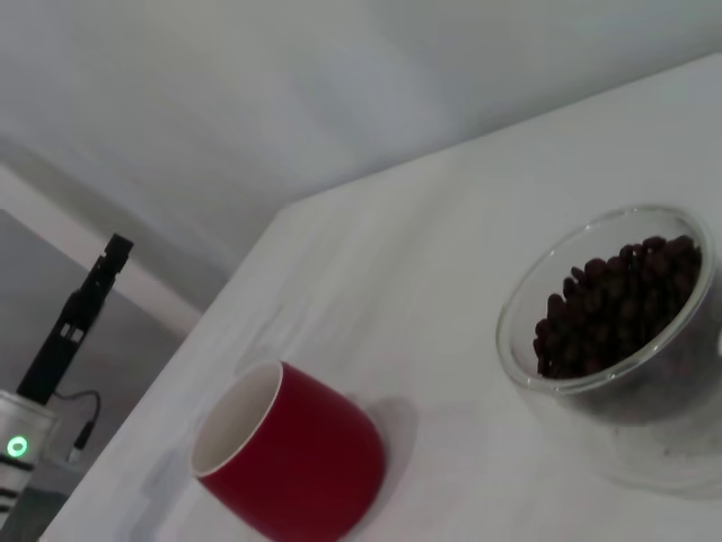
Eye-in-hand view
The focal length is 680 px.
How much distance separates the camera from the spot at pixel (120, 157)? Use cm.

112.4

Locate the green light and estimate the distance from the camera (cm). Answer N/A if you can't see it.

(17, 447), 52.6 cm

